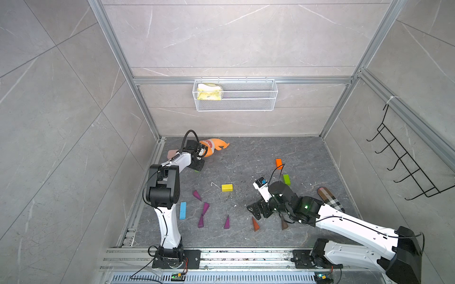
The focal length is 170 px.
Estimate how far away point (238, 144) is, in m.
1.185
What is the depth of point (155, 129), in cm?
119.5
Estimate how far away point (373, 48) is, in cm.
80.9
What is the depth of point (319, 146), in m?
1.177
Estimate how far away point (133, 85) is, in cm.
93.5
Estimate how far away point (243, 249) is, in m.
0.780
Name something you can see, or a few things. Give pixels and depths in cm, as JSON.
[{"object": "yellow rectangular block", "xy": [229, 188], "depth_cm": 95.1}, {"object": "purple wedge block", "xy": [201, 224], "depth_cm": 82.7}, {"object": "reddish brown wedge block", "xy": [256, 226], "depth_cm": 82.4}, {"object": "yellow white cloth", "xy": [206, 91], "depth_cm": 88.4}, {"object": "dark brown wedge block", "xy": [284, 225], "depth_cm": 82.0}, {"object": "purple wedge block", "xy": [227, 224], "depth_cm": 83.2}]
